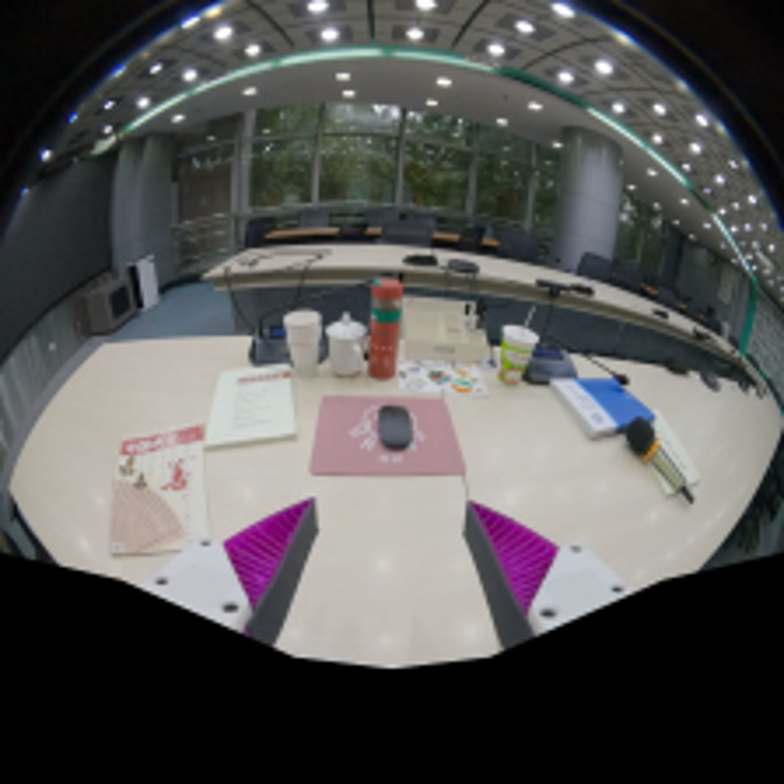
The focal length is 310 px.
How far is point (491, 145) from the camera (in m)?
3.88
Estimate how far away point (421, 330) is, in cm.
80.8
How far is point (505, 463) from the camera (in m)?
0.51
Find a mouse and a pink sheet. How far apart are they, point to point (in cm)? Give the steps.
Mouse: at (397, 432), depth: about 54.7 cm
Pink sheet: at (348, 432), depth: about 55.6 cm
Difference across the image: about 9.0 cm
Depth difference = 55.6 - 54.7 = 0.9 cm
Distance = sqrt(difference across the image^2 + depth difference^2) = sqrt(9.0^2 + 0.9^2) = 9.0 cm
